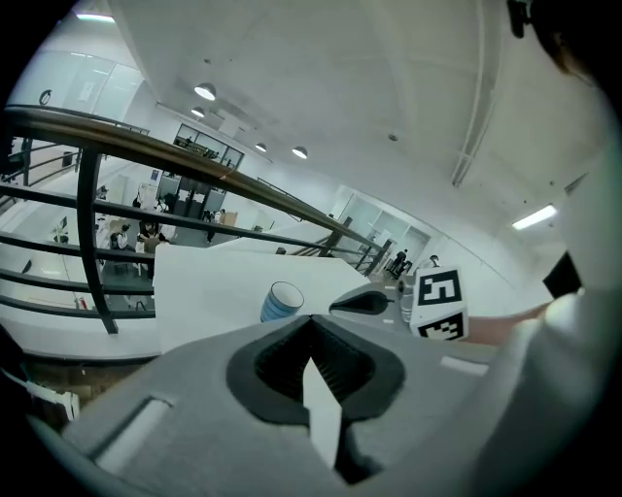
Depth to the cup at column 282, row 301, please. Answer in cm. The camera is 28.1 cm from the cup at column 282, row 301.
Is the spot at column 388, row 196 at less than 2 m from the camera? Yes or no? no
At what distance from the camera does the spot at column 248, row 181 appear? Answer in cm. 50.6 cm from the camera.
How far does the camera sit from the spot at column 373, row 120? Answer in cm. 262.4 cm or so.
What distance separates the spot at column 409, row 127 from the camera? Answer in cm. It's about 226.5 cm away.
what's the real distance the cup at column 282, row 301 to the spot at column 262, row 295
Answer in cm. Looks like 14.1 cm.
